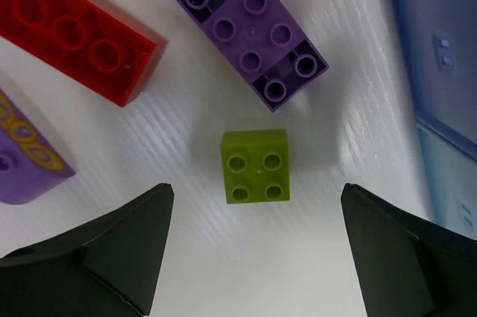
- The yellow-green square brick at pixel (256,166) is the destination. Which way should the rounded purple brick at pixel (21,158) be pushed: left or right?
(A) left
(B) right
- (B)
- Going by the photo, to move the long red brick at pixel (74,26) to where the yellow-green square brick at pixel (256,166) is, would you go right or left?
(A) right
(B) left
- (A)
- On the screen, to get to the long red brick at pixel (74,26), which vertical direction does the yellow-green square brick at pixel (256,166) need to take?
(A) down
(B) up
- (B)
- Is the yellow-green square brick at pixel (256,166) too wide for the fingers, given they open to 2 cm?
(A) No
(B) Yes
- (B)
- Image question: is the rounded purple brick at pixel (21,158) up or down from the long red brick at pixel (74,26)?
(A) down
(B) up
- (A)
